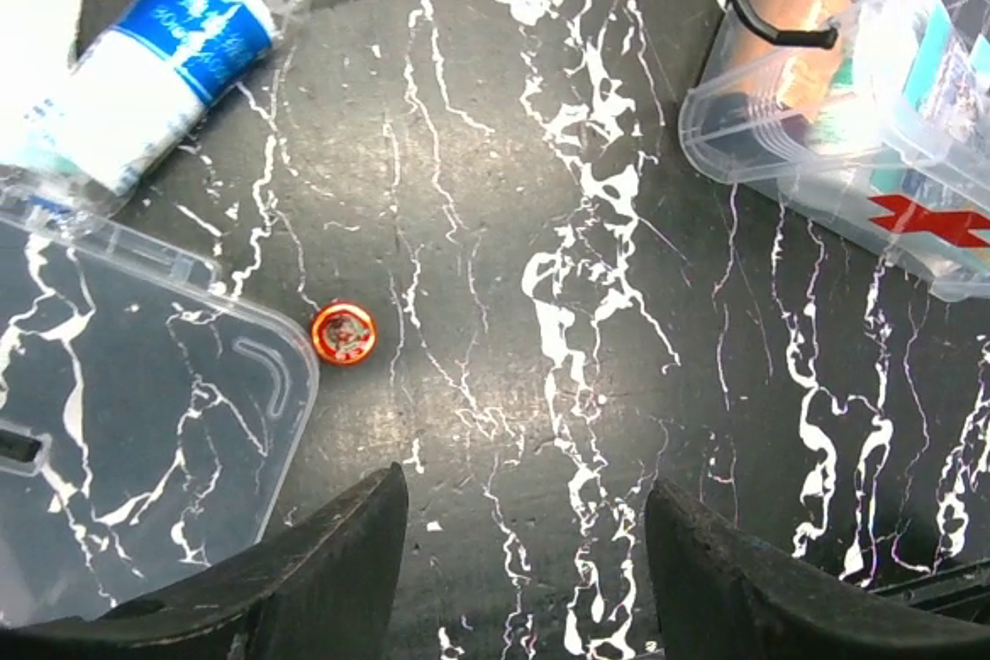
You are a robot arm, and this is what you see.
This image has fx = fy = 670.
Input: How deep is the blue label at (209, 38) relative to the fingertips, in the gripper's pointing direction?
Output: 14.4 cm.
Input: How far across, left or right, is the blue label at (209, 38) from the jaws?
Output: Left: 10.2 cm.
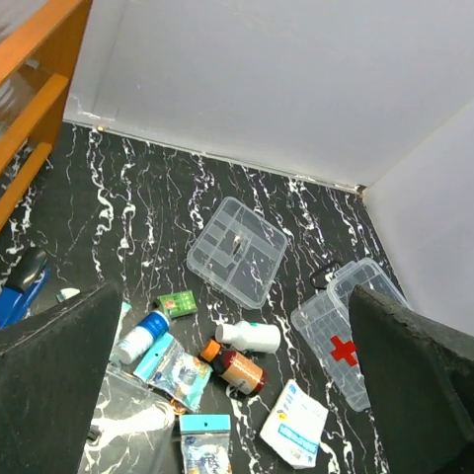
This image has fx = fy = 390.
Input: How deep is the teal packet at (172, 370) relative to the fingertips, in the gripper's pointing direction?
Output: 12.2 cm.
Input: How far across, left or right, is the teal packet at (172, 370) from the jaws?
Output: Left: 8.8 cm.
